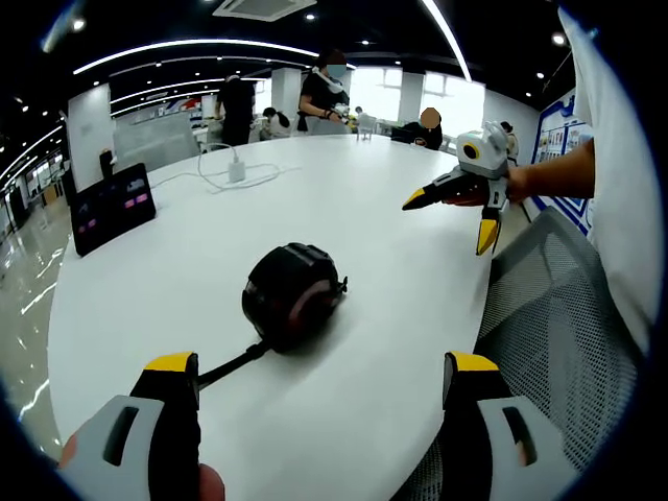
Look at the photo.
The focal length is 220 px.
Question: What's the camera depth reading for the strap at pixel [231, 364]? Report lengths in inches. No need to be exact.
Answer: Approximately 7in.

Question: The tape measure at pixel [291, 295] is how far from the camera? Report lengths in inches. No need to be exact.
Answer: Approximately 6in.

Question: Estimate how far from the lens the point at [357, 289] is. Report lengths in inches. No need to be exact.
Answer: Approximately 10in.

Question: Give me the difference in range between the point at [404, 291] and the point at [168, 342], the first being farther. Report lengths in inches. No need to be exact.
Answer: Approximately 3in.

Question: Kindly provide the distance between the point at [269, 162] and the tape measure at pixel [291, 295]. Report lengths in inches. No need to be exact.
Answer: Approximately 28in.

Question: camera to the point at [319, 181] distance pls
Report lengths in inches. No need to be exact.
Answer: Approximately 23in.

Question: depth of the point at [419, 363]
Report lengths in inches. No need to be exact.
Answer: Approximately 7in.

